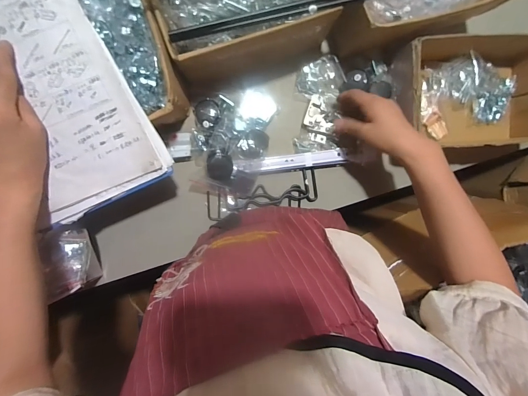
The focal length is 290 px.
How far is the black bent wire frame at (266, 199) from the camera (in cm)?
53.3
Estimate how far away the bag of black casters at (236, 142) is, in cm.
49.5
